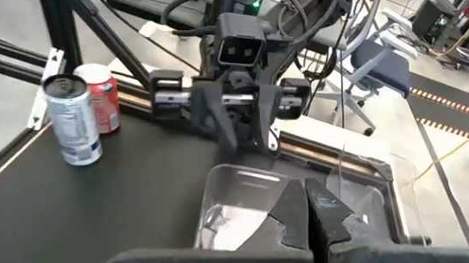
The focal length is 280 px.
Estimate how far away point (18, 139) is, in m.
0.48
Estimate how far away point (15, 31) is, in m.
1.88
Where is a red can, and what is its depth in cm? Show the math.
Pixel: (92, 72)
Endpoints: (88, 63), (117, 128)
Size in pixels = sqrt((117 - 88)^2 + (128 - 63)^2) = 71 px
Actual size: about 12.8 cm
Depth = focal length * actual size / size in pixels = 280 * 12.8 / 71 = 50.5 cm
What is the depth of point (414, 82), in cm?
325.3
